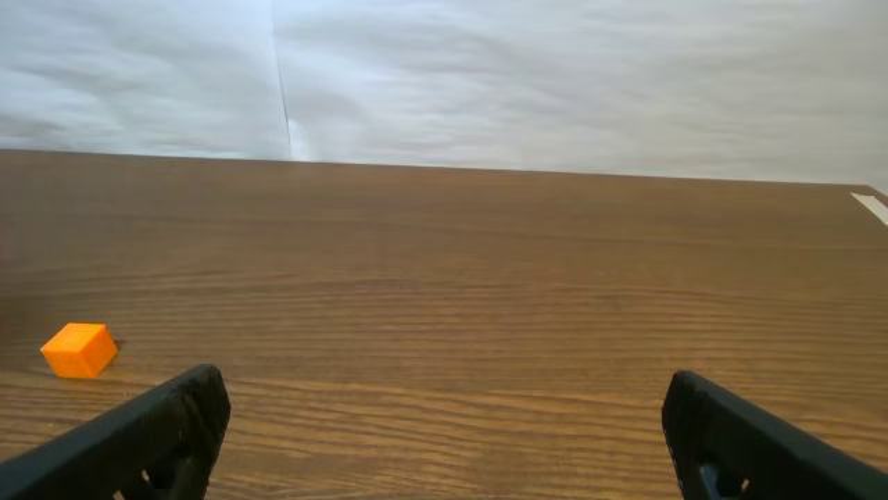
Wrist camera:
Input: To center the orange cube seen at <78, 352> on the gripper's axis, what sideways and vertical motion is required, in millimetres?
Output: left by 243, then down by 124
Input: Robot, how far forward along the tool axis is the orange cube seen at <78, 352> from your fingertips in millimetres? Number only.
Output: 154
